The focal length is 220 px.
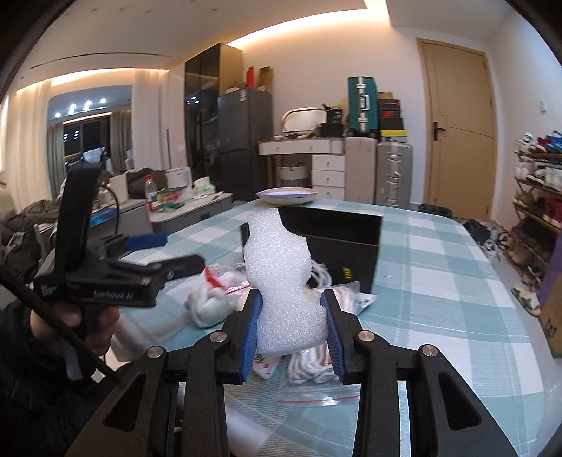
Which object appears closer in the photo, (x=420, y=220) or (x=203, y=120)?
(x=420, y=220)

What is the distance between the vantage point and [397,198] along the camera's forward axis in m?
1.822

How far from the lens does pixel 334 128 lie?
1.914 m

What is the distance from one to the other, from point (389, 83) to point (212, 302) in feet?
8.738

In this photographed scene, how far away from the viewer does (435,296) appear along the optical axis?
236mm

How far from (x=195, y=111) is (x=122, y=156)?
199.5 centimetres

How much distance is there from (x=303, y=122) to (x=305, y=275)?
8.769 ft

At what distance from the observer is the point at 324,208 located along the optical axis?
635mm

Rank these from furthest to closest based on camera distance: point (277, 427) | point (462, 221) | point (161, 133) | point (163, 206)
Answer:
point (161, 133) > point (462, 221) > point (163, 206) > point (277, 427)

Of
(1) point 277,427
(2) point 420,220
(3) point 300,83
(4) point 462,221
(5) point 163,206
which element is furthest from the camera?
(3) point 300,83

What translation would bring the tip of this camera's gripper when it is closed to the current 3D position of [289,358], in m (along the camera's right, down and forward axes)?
(-0.003, 0.065, 0.043)

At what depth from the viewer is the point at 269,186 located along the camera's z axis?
2669 millimetres

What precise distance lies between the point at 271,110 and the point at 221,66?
3.275ft

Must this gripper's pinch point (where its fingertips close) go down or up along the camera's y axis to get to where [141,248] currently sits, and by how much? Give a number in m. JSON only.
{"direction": "up", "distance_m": 0.031}

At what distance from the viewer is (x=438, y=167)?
1893 mm

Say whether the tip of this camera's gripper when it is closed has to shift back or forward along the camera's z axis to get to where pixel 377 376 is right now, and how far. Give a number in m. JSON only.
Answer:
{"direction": "back", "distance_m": 0.075}

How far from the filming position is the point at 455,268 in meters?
0.292

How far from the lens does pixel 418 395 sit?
0.051m

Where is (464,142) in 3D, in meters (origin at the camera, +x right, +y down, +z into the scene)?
(1.915, -1.120, 1.611)

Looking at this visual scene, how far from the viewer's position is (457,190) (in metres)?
1.877

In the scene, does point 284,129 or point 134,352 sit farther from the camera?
point 284,129

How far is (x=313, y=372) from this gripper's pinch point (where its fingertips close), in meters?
0.066

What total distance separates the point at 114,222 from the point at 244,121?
207.7 centimetres

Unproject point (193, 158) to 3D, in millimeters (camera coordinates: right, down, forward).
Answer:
(-1520, -1311, 2902)

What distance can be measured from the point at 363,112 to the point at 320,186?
2.923ft

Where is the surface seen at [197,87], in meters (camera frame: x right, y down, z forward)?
(-1.406, -2.318, 2.354)
